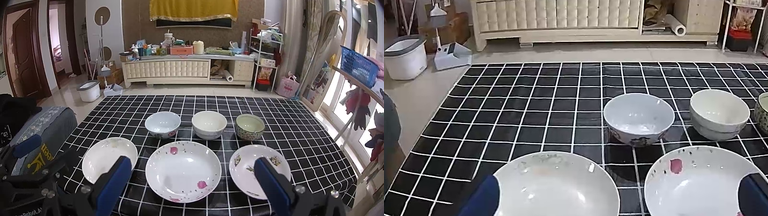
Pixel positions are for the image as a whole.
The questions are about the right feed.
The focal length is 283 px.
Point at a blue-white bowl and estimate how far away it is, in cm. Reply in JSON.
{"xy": [639, 118], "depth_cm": 48.7}
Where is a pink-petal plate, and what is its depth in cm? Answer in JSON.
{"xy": [698, 198], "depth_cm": 35.7}
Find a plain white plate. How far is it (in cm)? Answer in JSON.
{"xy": [553, 208], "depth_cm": 32.4}
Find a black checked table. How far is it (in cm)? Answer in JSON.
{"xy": [539, 104], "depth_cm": 54.2}
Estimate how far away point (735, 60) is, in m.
1.821
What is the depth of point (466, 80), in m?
0.610
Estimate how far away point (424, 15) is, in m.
1.752
